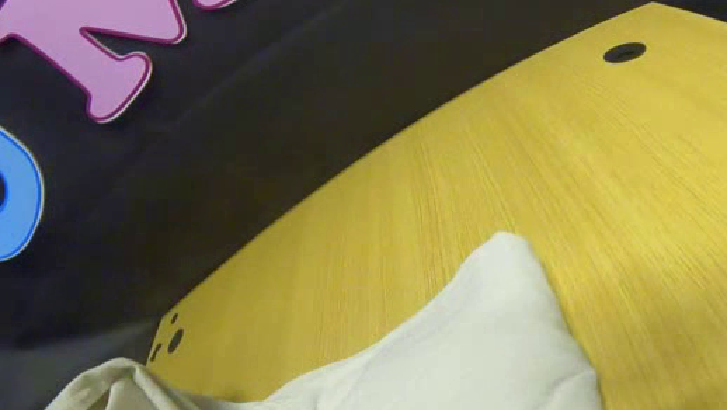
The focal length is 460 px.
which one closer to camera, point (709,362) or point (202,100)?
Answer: point (709,362)
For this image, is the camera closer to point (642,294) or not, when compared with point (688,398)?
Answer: no
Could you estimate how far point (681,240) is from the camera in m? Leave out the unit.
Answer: 0.235
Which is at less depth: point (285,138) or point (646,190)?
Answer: point (646,190)
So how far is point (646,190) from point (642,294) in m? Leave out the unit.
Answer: 0.104
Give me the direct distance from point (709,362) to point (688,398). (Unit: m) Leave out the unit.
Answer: 0.025
